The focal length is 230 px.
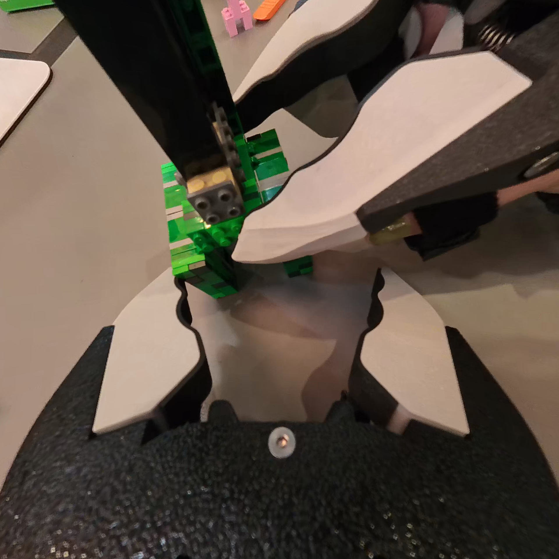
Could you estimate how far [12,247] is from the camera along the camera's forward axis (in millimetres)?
192

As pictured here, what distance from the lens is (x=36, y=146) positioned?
22.6 centimetres

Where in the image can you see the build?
(187,242)

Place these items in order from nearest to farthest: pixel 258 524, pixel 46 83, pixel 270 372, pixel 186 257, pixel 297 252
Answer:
pixel 258 524 < pixel 297 252 < pixel 186 257 < pixel 270 372 < pixel 46 83

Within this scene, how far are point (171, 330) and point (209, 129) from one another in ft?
0.212

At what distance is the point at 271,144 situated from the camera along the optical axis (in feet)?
0.391

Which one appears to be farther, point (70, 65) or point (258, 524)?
point (70, 65)

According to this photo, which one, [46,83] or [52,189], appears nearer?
[52,189]

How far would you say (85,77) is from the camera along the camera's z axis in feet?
0.811

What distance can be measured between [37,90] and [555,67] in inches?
15.76

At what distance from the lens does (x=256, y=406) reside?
0.424ft

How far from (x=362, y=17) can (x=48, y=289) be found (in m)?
0.239

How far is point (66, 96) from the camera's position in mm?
242

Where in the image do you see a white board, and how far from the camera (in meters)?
[18,87], 0.253 meters

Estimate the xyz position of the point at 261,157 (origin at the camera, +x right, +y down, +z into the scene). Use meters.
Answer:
(-0.009, -0.061, 0.117)

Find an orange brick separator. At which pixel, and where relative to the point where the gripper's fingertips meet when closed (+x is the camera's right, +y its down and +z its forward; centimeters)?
(267,10), offset (-1.1, -24.7, 8.0)

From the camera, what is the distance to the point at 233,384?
5.31 inches

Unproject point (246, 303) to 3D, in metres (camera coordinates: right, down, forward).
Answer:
(-0.021, 0.015, 0.148)

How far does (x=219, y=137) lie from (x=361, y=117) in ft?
0.151

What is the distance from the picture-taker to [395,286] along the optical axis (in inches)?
4.12
